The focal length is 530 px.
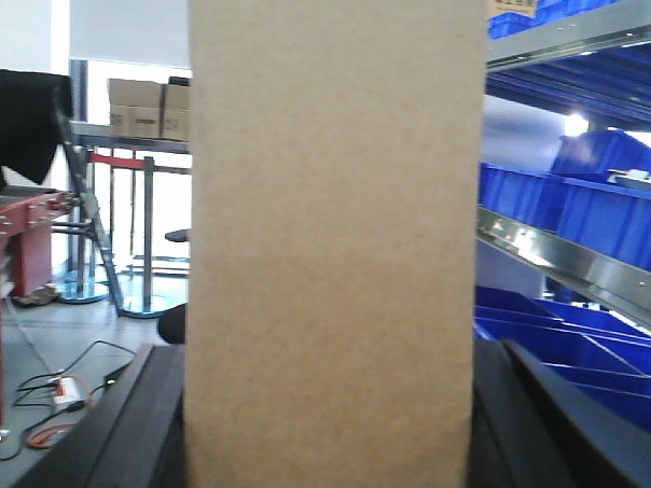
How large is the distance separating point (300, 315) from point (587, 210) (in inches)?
43.10

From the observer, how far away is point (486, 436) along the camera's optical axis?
0.272ft

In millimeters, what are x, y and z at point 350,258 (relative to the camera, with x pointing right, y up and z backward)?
(4, -2, -85)

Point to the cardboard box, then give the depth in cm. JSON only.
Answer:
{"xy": [336, 261], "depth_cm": 8.5}

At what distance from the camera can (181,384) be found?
0.300 feet

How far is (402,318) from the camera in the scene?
0.282 feet

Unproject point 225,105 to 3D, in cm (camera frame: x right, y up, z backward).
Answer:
(-1.6, 2.2, -8.3)

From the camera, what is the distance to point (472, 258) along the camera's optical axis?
9.0cm

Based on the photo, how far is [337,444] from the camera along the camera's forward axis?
0.086 m

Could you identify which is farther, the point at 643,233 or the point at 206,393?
the point at 643,233

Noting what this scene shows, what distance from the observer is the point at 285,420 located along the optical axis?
3.38 inches

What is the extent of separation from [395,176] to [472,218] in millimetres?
16

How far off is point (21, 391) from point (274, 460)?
8.064ft

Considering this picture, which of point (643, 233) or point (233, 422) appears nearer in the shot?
point (233, 422)

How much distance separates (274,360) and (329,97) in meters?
0.043

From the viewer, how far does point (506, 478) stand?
75mm

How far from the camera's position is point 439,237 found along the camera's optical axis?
8.6cm
